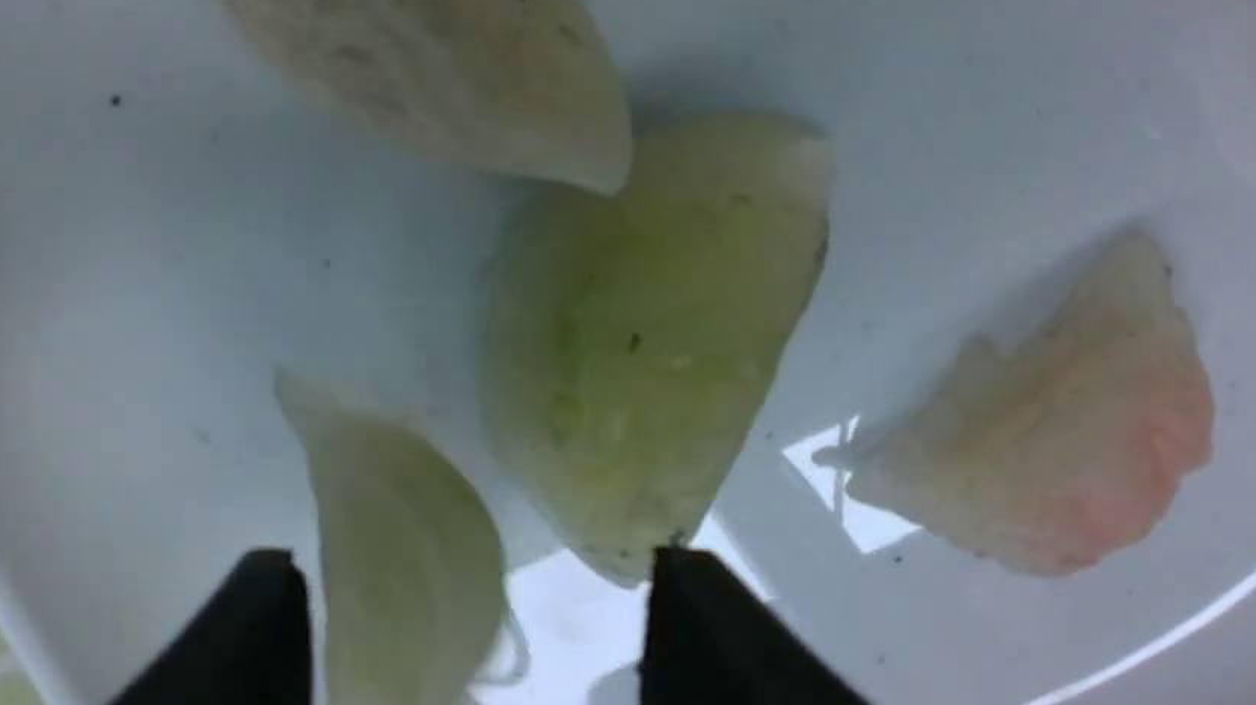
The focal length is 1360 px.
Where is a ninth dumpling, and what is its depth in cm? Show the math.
Location: (406, 568)
Endpoints: (320, 564), (500, 538)
Size in the image = √((500 - 320)² + (564 - 538)²) = 182 px
True size ≈ 2.2 cm
Distance = focal length · true size / size in the image = 1360 · 2.2 / 182 = 16.4 cm
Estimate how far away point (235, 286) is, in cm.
15.3
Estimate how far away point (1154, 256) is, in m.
0.167
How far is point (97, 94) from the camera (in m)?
0.143
